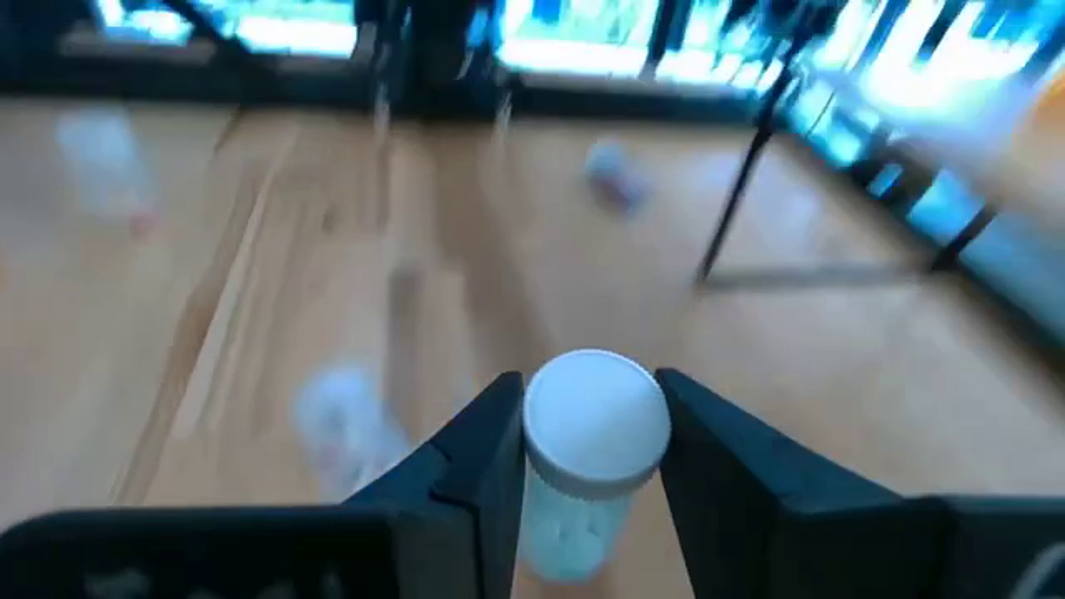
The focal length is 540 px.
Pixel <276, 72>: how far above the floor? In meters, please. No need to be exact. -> 0.03
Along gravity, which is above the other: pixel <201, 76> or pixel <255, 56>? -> pixel <255, 56>
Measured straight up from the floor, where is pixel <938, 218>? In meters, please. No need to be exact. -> 0.02
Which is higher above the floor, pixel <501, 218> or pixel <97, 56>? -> pixel <97, 56>
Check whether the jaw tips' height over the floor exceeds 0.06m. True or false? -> true
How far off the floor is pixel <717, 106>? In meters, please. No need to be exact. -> 0.02
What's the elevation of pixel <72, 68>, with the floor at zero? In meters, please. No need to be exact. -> 0.02
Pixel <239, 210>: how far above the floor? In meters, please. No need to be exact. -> 0.00
